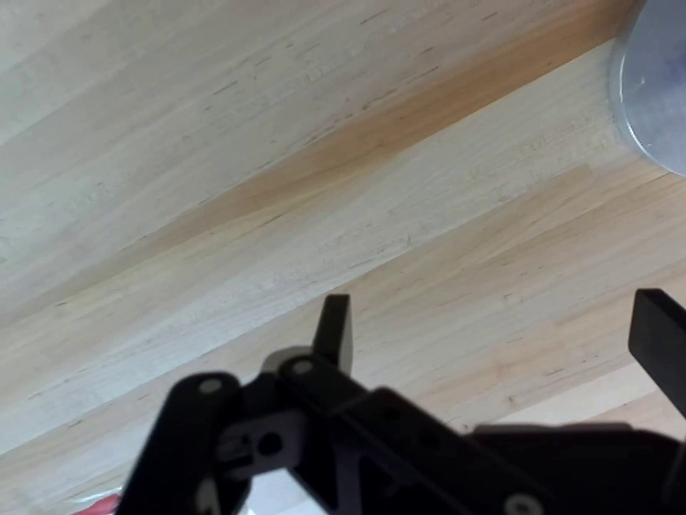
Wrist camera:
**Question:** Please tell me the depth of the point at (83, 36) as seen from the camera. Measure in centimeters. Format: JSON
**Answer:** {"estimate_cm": 34.5}

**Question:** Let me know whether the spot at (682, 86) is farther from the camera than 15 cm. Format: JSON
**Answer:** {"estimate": true}

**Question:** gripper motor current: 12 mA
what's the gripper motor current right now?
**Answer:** it's reading 12 mA.

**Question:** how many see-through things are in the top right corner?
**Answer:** there's one.

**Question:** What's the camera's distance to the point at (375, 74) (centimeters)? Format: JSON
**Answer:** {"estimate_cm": 33.4}

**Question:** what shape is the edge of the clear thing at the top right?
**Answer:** curved, like part of a circle

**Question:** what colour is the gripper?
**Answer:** it's black.

